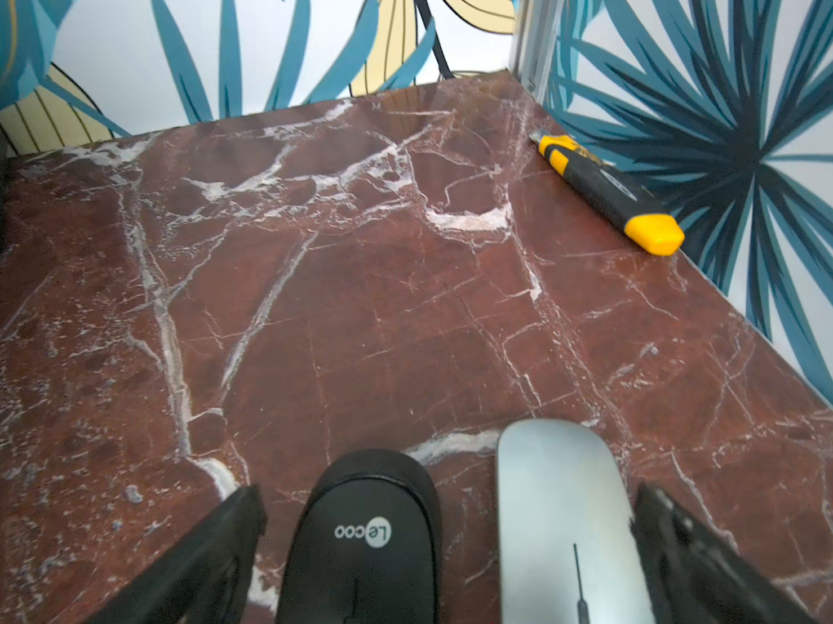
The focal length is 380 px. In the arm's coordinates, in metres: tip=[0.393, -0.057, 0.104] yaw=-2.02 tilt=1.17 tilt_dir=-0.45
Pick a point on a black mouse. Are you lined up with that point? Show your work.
Black mouse: at (364, 540)
Where the gripper would land, going straight down: (442, 550)
Error right in the image ≈ -0.030 m
Error up in the image ≈ 0.001 m
Image right, in the arm's axes = (cos(yaw), sin(yaw)) = (cos(-2.02), sin(-2.02)) = (-0.434, -0.901)
Image up, in the arm's axes = (-sin(yaw), cos(yaw)) = (0.901, -0.434)
Move = error right · image right + error up · image up = -0.030 · (-0.434, -0.901) + 0.001 · (0.901, -0.434) = (0.014, 0.027) m
New position = tip + move = (0.393, -0.057) + (0.014, 0.027) = (0.407, -0.030) m
Length of the move = √(0.014² + 0.027²) = 0.030 m
Lined up (within 0.02 m)? 0.030 ≥ 0.02, so no
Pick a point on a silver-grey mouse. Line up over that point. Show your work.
Silver-grey mouse: at (563, 529)
Where the gripper would land, going straight down: (442, 550)
Error right in the image ≈ 0.048 m
Error up in the image ≈ 0.007 m
Image right, in the arm's axes = (cos(yaw), sin(yaw)) = (cos(-2.02), sin(-2.02)) = (-0.434, -0.901)
Image up, in the arm's axes = (-sin(yaw), cos(yaw)) = (0.901, -0.434)
Move = error right · image right + error up · image up = 0.048 · (-0.434, -0.901) + 0.007 · (0.901, -0.434) = (-0.015, -0.046) m
New position = tip + move = (0.393, -0.057) + (-0.015, -0.046) = (0.378, -0.103) m
Length of the move = √((-0.015)² + (-0.046)²) = 0.048 m
Lined up before moving (within 0.02 m)? 0.048 ≥ 0.02, so no
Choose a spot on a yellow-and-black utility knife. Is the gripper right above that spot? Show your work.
Yellow-and-black utility knife: at (610, 190)
Where the gripper would land, going straight down: (442, 550)
Error right in the image ≈ 0.119 m
Error up in the image ≈ 0.209 m
Image right, in the arm's axes = (cos(yaw), sin(yaw)) = (cos(-2.02), sin(-2.02)) = (-0.434, -0.901)
Image up, in the arm's axes = (-sin(yaw), cos(yaw)) = (0.901, -0.434)
Move = error right · image right + error up · image up = 0.119 · (-0.434, -0.901) + 0.209 · (0.901, -0.434) = (0.137, -0.198) m
New position = tip + move = (0.393, -0.057) + (0.137, -0.198) = (0.530, -0.255) m
Length of the move = √(0.137² + (-0.198)²) = 0.241 m
Lined up (within 0.02 m)? 0.241 ≥ 0.02, so no
